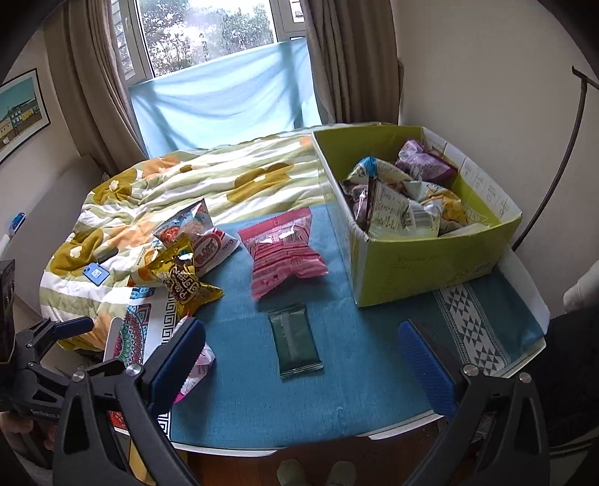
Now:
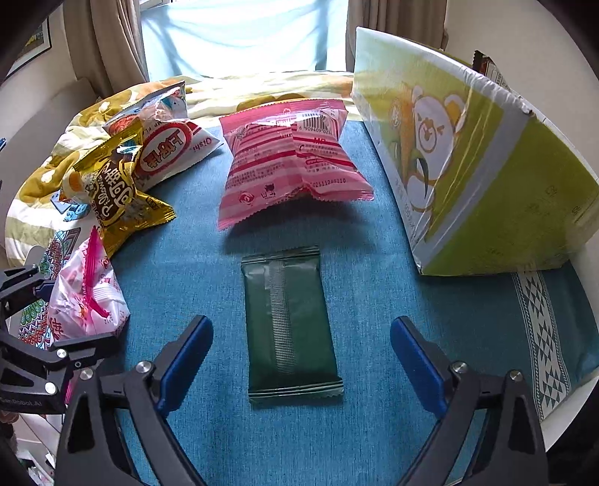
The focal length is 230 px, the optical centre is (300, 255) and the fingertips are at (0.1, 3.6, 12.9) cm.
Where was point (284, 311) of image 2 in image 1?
[291, 334]
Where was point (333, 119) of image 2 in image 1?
[303, 228]
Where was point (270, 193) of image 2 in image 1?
[276, 279]
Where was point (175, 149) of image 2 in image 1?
[212, 251]
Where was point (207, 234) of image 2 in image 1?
[245, 302]
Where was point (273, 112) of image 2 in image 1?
[269, 227]
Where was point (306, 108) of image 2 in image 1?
[286, 220]
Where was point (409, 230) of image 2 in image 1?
[350, 284]
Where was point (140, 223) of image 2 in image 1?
[205, 300]
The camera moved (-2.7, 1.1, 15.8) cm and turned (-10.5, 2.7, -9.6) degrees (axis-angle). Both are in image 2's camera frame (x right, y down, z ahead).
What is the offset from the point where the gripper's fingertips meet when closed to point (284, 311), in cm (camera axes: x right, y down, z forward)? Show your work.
Same point in image 1: (291, 334)
Lens distortion: too large to triangulate
Depth by eye ≈ 13.4 cm
Right of the camera = (x - centre x) * depth / focal length = (284 - 300) * 13.4 / 230 = -0.9 cm
Down from the camera = (y - centre y) * depth / focal length = (311 - 255) * 13.4 / 230 = 3.3 cm
From the fingertips = (right, down, depth) - fingertips = (-0.9, 3.3, 13.4) - (0.1, 3.6, 12.9) = (-1.0, -0.3, 0.5) cm
Between the fingers? maybe
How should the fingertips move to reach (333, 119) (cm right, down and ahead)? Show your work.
Same point in image 1: (303, 228)
Lens distortion: too large to triangulate
Depth by eye ≈ 15.9 cm
Right of the camera ≈ 2.7 cm
Down from the camera ≈ -10.9 cm
From the fingertips = (right, down, depth) - fingertips = (2.7, -10.9, 15.9) - (0.1, 3.6, 12.9) = (2.6, -14.5, 3.0) cm
Between the fingers? no
